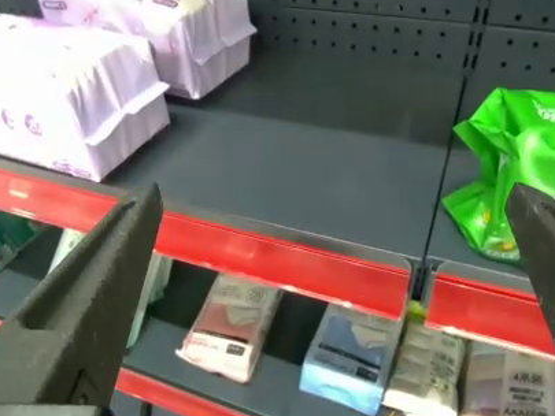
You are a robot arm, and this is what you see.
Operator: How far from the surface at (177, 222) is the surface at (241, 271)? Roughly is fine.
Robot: approximately 64 mm
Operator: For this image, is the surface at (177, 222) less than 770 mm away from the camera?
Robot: yep
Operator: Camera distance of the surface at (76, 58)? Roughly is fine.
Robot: approximately 349 mm
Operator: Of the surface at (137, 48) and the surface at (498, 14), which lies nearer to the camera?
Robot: the surface at (137, 48)
